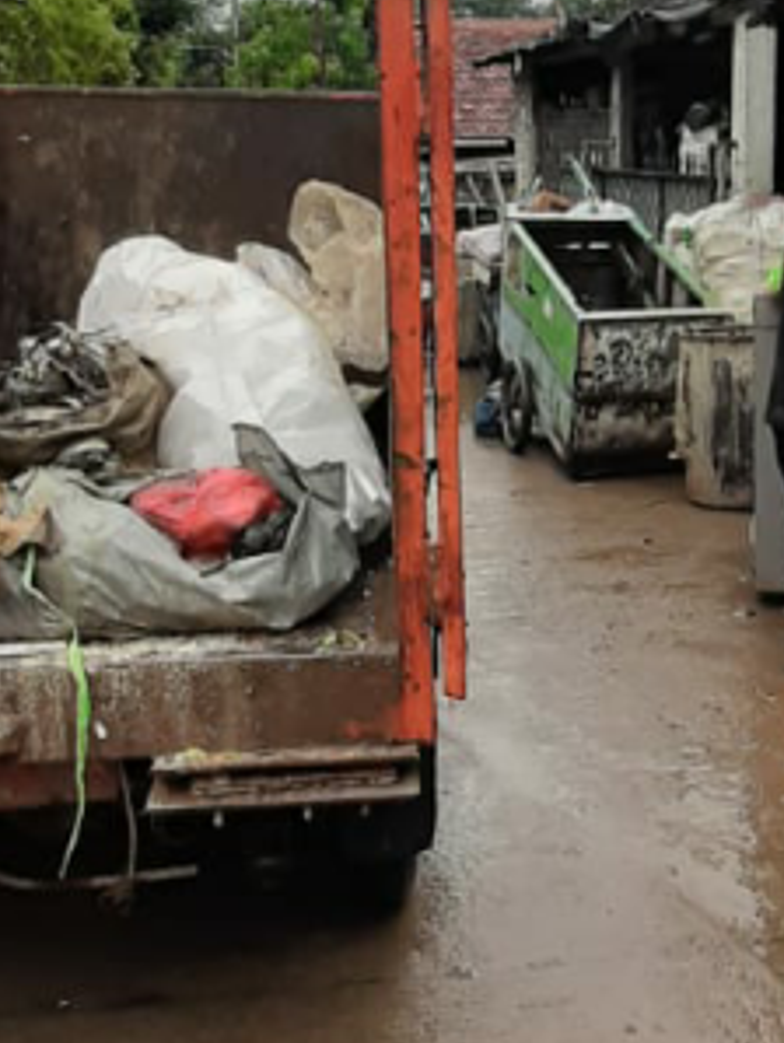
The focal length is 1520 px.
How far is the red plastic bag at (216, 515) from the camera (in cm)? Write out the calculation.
Endpoints: (136, 515), (279, 491)
Actual span ≈ 30.2 cm
Apparent span = √((279 - 136)² + (515 - 491)²) = 145 px
Distance = focal length × actual span / apparent span = 1520 × 30.2 / 145 = 316.6 cm
